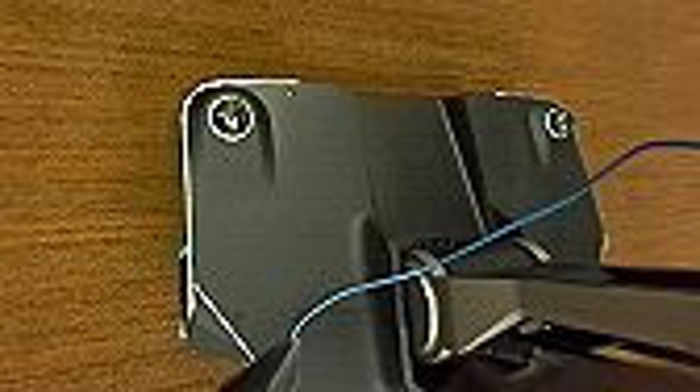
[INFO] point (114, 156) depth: 66.7 centimetres.
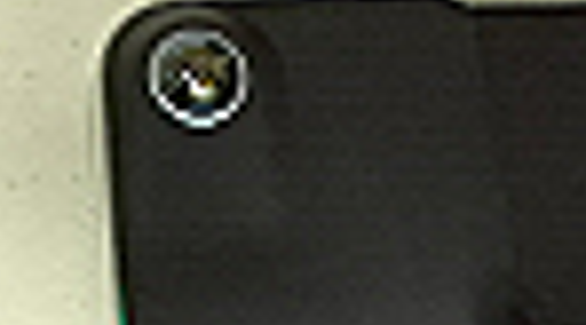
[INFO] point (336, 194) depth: 41.6 centimetres.
